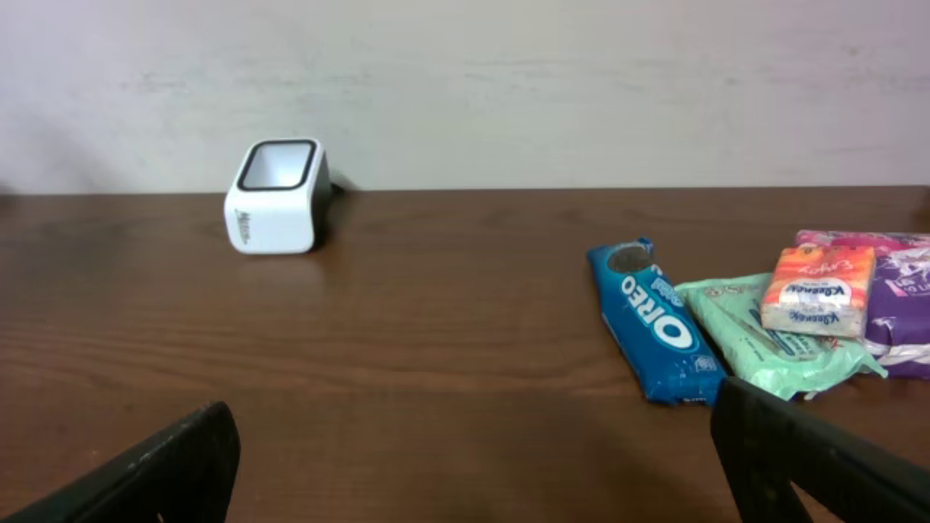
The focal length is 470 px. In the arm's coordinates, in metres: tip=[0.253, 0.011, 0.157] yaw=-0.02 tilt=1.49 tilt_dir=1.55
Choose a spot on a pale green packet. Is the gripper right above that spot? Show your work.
Pale green packet: pixel (792, 363)
Going straight down, the gripper lands: below the picture
Gap right in the picture ~ 0.203 m
Gap up in the picture ~ 0.157 m
Picture right, in the arm's axes = (cos(yaw), sin(yaw)) = (cos(-0.02), sin(-0.02)) = (1.000, -0.020)
Picture up, in the arm's axes = (-sin(yaw), cos(yaw)) = (0.020, 1.000)
Move = gap right * picture right + gap up * picture up = 0.203 * (1.000, -0.020) + 0.157 * (0.020, 1.000) = (0.206, 0.153) m
New position = tip + move = (0.253, 0.011) + (0.206, 0.153) = (0.459, 0.164) m
Distance to move = sqrt(0.206**2 + 0.153**2) = 0.257 m
Lined up (within 0.02 m)? 0.257 >= 0.02, so no
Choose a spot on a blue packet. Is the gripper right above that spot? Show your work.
Blue packet: pixel (650, 324)
Going straight down, the gripper lands: below the picture
Gap right in the picture ~ 0.130 m
Gap up in the picture ~ 0.202 m
Picture right, in the arm's axes = (cos(yaw), sin(yaw)) = (cos(-0.02), sin(-0.02)) = (1.000, -0.020)
Picture up, in the arm's axes = (-sin(yaw), cos(yaw)) = (0.020, 1.000)
Move = gap right * picture right + gap up * picture up = 0.130 * (1.000, -0.020) + 0.202 * (0.020, 1.000) = (0.134, 0.199) m
New position = tip + move = (0.253, 0.011) + (0.134, 0.199) = (0.387, 0.210) m
Distance to move = sqrt(0.134**2 + 0.199**2) = 0.240 m
Lined up (within 0.02 m)? 0.240 >= 0.02, so no
